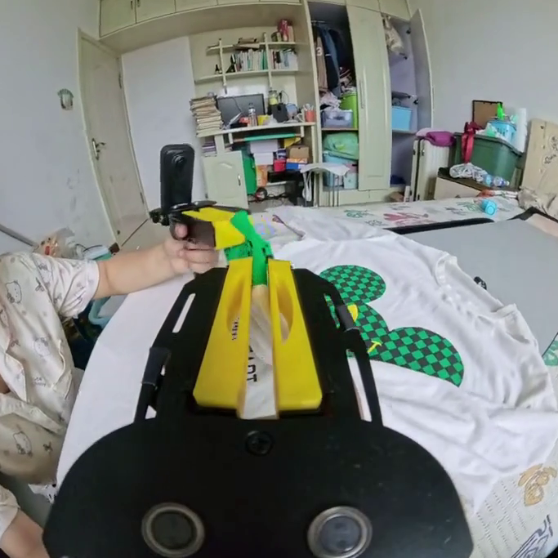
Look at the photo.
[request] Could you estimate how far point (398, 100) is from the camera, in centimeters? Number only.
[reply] 222.8
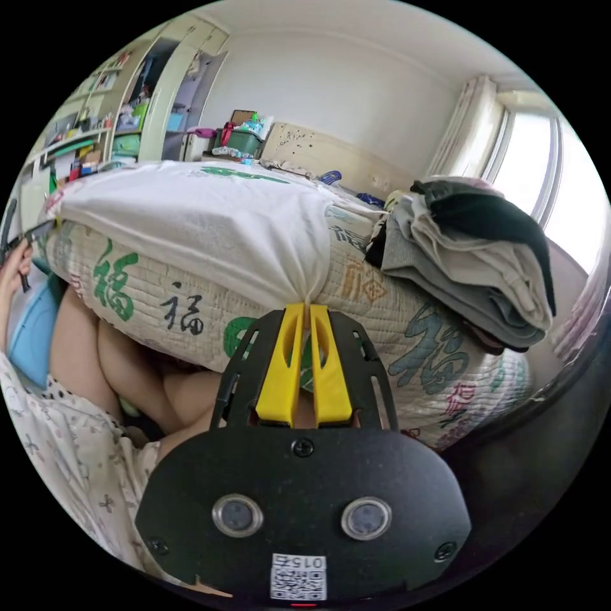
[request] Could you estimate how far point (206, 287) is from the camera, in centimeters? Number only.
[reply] 19.5
